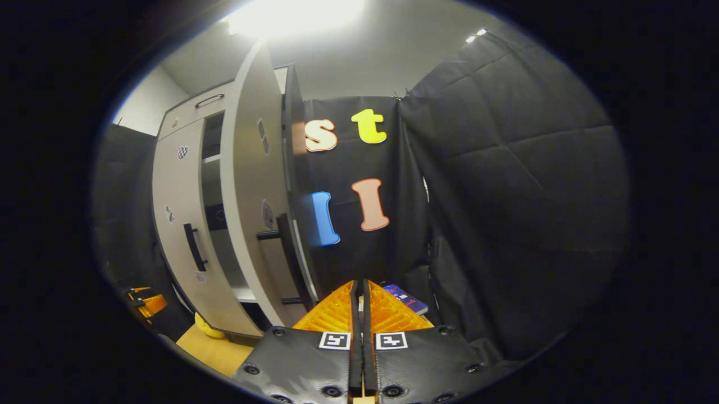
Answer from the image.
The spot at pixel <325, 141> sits 939 millimeters from the camera.
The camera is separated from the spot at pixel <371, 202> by 1000 millimeters.
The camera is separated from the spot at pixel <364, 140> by 997 millimeters.
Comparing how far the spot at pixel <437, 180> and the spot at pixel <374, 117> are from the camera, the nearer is the spot at pixel <437, 180>.
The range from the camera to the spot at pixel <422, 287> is 970 millimeters.
